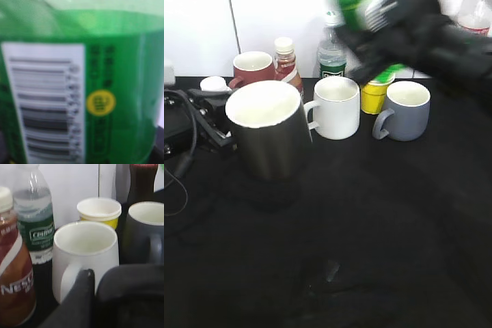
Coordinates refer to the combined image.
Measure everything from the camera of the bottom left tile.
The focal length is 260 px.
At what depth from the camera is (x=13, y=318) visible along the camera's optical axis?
30.1cm

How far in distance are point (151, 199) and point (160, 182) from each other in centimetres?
13.6

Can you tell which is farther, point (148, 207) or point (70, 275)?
point (148, 207)

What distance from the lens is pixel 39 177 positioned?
0.368 metres

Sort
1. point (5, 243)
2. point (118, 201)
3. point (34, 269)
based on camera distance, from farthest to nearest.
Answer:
point (118, 201) → point (34, 269) → point (5, 243)

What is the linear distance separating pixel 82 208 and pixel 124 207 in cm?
19.4

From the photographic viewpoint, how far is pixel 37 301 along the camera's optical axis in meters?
0.341

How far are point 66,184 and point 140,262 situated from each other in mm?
207

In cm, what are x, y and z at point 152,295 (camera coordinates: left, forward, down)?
(-2.2, 8.4, 1.6)

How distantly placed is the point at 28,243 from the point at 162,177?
440 millimetres

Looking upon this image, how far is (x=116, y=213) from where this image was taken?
38.8 cm

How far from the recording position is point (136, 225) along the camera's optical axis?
0.363 meters

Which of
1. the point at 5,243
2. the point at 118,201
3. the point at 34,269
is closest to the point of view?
the point at 5,243

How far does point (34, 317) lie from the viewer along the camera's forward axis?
318 millimetres

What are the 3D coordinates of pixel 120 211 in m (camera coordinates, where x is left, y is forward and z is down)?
(-0.058, 0.392, -0.052)

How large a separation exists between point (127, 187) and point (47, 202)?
0.283 m

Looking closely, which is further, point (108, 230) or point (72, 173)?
point (72, 173)

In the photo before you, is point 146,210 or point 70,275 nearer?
point 70,275

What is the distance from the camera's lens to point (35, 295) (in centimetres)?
32.1

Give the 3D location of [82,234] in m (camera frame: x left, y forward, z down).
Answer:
(0.000, 0.350, -0.016)

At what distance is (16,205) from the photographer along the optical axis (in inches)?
14.55

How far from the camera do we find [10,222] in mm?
264

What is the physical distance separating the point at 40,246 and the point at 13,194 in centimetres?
8.5
